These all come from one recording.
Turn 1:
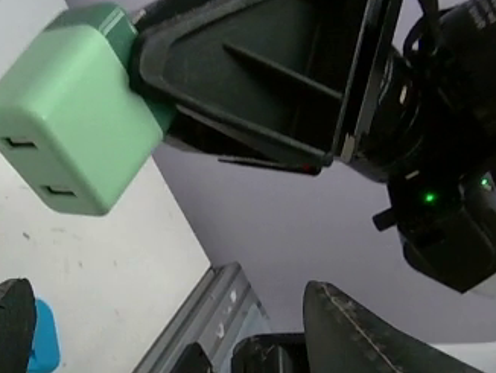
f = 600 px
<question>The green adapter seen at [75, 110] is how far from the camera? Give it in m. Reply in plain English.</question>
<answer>In camera coordinates, the green adapter seen at [75, 110] has a depth of 0.145 metres.</answer>
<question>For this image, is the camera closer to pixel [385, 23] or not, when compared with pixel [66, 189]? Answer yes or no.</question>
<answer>no</answer>
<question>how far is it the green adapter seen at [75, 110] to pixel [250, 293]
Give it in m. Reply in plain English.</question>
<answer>The distance of the green adapter seen at [75, 110] from pixel [250, 293] is about 0.684 metres.</answer>
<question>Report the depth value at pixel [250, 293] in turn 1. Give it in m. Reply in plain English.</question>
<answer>Pixel [250, 293] in turn 1 sits 0.808 metres from the camera.</answer>
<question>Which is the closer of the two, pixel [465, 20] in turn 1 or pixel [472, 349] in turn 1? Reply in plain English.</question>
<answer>When pixel [465, 20] in turn 1 and pixel [472, 349] in turn 1 are compared by distance to the camera, the closer is pixel [465, 20] in turn 1.</answer>
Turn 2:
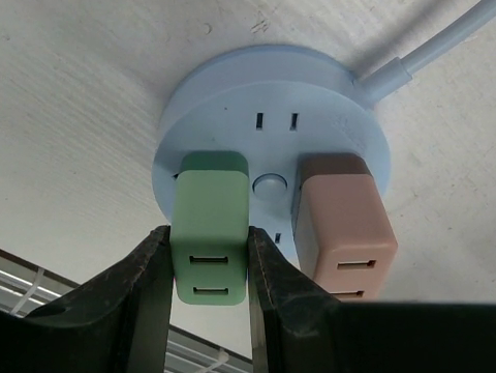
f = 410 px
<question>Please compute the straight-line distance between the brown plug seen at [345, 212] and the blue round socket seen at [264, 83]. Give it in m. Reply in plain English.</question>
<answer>The real-world distance between the brown plug seen at [345, 212] and the blue round socket seen at [264, 83] is approximately 0.052 metres.</answer>
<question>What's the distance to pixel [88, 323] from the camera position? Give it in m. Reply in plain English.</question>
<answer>Pixel [88, 323] sits 0.057 metres from the camera.</answer>
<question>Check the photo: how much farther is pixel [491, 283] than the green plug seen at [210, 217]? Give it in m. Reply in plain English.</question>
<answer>Relative to the green plug seen at [210, 217], pixel [491, 283] is further back by 0.141 metres.</answer>
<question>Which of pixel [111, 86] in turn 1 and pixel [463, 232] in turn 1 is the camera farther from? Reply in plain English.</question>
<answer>Looking at pixel [111, 86] in turn 1 and pixel [463, 232] in turn 1, the one further back is pixel [463, 232] in turn 1.</answer>
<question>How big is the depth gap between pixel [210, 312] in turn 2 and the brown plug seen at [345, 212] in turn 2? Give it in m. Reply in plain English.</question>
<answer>Pixel [210, 312] in turn 2 is farther from the camera than the brown plug seen at [345, 212] in turn 2 by 0.156 metres.</answer>
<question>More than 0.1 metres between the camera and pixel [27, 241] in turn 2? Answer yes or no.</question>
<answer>yes</answer>
